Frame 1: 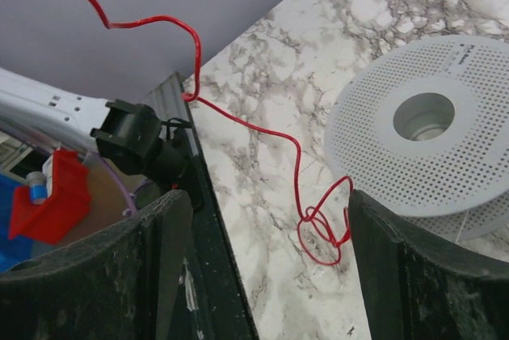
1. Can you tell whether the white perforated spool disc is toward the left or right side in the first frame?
right
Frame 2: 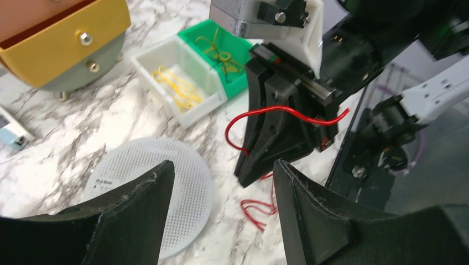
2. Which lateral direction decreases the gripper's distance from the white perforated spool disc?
left
